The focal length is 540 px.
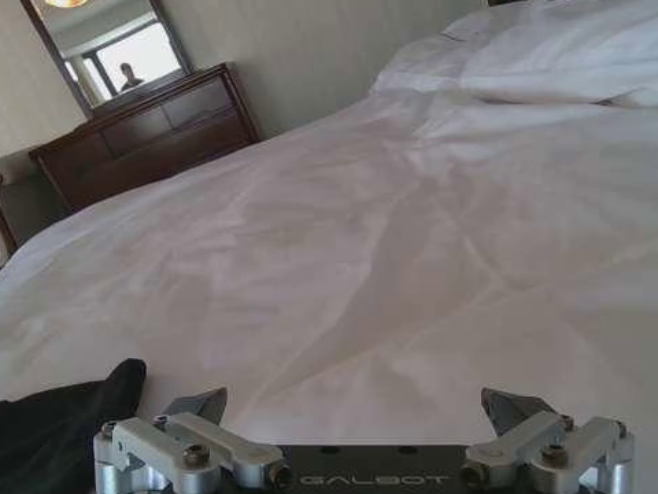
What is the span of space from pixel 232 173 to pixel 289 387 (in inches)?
32.80

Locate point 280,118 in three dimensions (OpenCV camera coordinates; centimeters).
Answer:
(-29.8, -78.2, 333.9)

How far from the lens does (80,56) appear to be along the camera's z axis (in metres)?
3.105

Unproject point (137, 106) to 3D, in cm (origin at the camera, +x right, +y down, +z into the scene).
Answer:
(-99.0, -72.6, 281.7)

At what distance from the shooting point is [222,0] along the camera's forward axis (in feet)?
10.215

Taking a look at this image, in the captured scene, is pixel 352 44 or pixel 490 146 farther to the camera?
pixel 352 44

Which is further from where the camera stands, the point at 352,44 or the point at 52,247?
the point at 352,44

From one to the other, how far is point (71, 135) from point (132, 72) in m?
0.579

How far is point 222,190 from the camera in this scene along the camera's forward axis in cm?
98.3

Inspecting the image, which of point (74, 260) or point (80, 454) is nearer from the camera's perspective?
point (80, 454)

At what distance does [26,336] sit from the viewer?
0.646m

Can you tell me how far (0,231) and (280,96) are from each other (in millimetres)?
1701

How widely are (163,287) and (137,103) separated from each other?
2476 mm

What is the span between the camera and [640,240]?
1.108 ft

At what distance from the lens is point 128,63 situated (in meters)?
3.145

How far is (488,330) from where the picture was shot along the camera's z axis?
0.954ft

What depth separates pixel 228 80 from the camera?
2.820m
